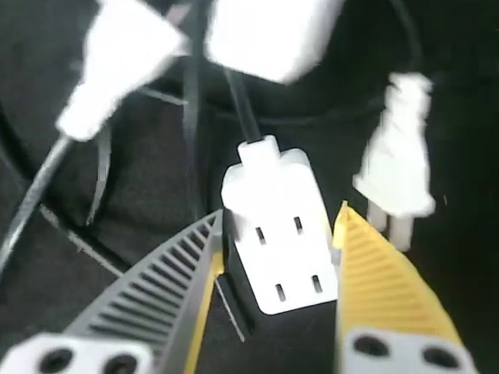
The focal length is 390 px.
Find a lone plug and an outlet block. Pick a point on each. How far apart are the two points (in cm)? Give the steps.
Lone plug: pixel (400, 167), depth ≈ 11.2 cm
Outlet block: pixel (279, 253), depth ≈ 12.4 cm
Difference across the image ≈ 4.3 cm
Depth difference = 12.4 − 11.2 = 1.2 cm
Total distance = √(difference across the image² + depth difference²) = √(4.3² + 1.2²) = 4.5 cm
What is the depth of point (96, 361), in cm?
6.9
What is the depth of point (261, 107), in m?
0.119
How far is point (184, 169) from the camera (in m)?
0.126
